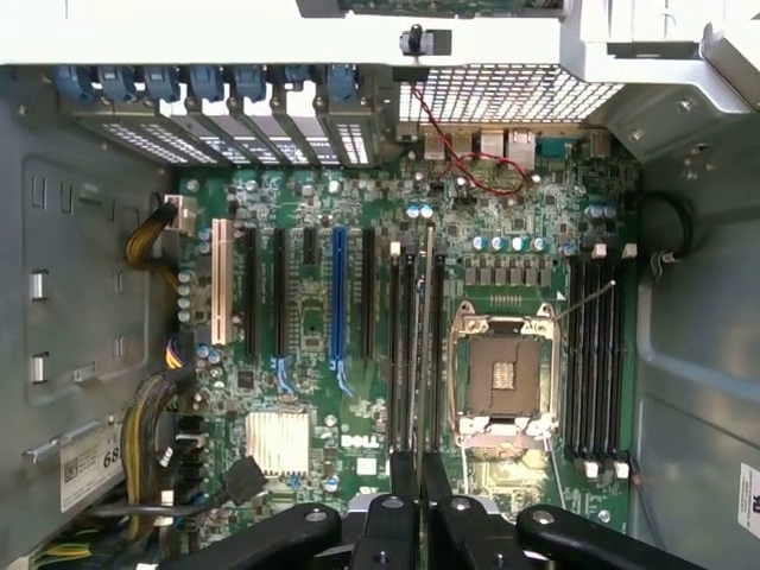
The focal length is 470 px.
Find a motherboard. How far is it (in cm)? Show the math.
Location: (371, 314)
Endpoints: (194, 347), (633, 333)
Size in the image = √((633 − 194)² + (347 − 333)²) = 439 px
Physical size ≈ 31.1 cm
Depth = focal length × physical size / size in the image = 470 × 31.1 / 439 = 33.3 cm
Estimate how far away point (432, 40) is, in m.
0.175
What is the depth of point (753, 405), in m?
0.218
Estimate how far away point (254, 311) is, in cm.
32.4
